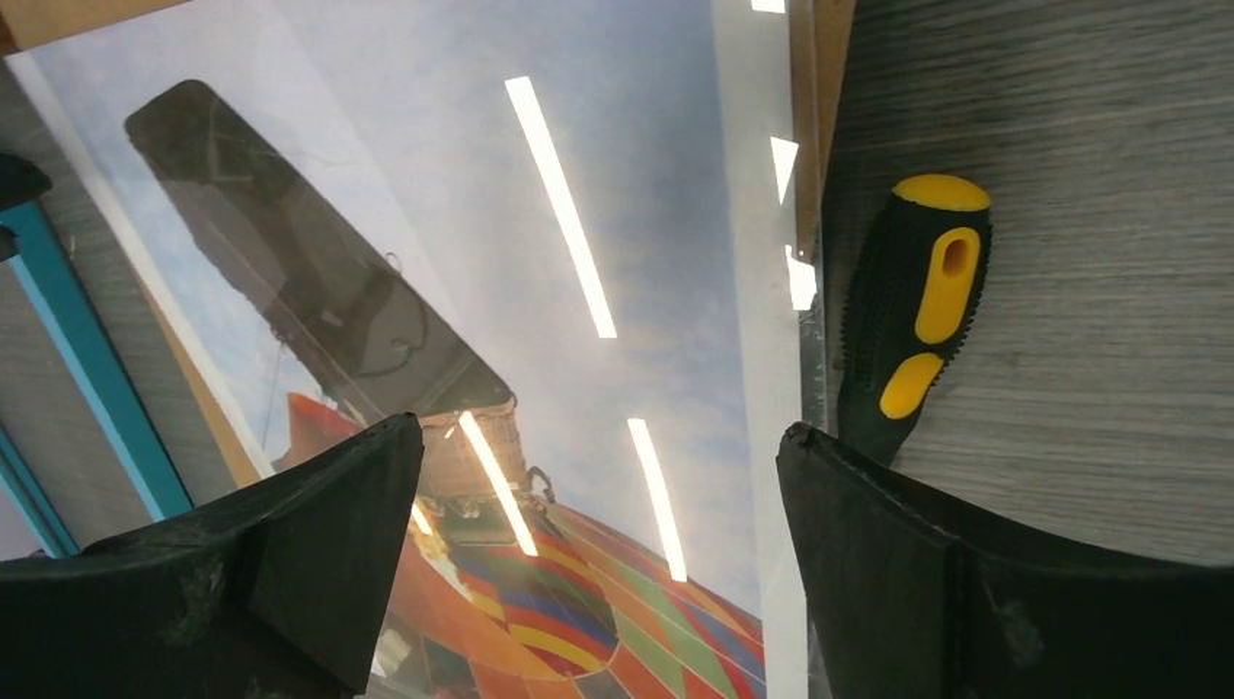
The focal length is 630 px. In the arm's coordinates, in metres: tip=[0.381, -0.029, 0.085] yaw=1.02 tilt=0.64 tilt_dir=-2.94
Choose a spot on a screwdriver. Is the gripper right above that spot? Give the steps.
Screwdriver: pixel (918, 275)
Going straight down, the gripper lands at: (680, 350)
Error right in the picture: about 0.061 m
Error up in the picture: about 0.034 m
Picture right, in the arm's axes = (cos(yaw), sin(yaw)) = (cos(1.02), sin(1.02)) = (0.523, 0.852)
Picture up, in the arm's axes = (-sin(yaw), cos(yaw)) = (-0.852, 0.523)
Move = error right * picture right + error up * picture up = 0.061 * (0.523, 0.852) + 0.034 * (-0.852, 0.523) = (0.003, 0.070) m
New position = tip + move = (0.381, -0.029) + (0.003, 0.070) = (0.384, 0.041) m
Distance to move = sqrt(0.003^2 + 0.070^2) = 0.070 m
Lined up (within 0.02 m)? 0.070 >= 0.02, so no
